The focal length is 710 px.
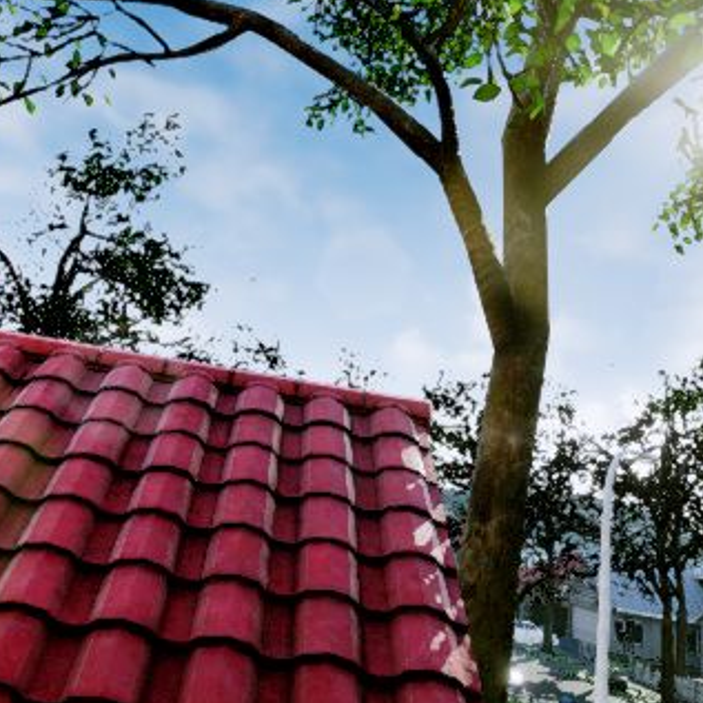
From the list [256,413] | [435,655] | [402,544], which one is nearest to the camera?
[435,655]

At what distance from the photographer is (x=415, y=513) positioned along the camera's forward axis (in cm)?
497

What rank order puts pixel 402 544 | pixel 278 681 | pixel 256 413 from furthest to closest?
pixel 256 413
pixel 402 544
pixel 278 681

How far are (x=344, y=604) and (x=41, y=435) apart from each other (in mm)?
2382

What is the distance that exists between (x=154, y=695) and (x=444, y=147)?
1104 cm

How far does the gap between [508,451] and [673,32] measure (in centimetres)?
716

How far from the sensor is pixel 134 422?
17.1ft

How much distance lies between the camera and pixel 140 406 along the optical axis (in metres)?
5.41

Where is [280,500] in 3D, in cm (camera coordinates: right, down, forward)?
(-51, 101, 490)

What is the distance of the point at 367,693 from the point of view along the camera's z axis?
382 cm

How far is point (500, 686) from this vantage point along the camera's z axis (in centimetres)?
1098

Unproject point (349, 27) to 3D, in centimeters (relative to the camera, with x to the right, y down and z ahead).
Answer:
(-16, -989, 2134)

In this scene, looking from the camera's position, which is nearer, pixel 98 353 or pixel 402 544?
pixel 402 544

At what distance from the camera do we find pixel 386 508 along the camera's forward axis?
4.97 m

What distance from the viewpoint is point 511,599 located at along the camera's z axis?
11392 millimetres

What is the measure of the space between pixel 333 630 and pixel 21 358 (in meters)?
3.42

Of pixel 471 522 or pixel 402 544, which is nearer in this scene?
pixel 402 544

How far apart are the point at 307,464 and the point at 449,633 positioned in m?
1.53

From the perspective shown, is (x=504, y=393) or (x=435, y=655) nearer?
(x=435, y=655)

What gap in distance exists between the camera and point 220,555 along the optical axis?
167 inches

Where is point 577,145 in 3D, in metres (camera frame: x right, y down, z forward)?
(3.82, -3.60, 12.76)

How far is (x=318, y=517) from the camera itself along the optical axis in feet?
15.4

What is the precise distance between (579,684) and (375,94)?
36.2 meters
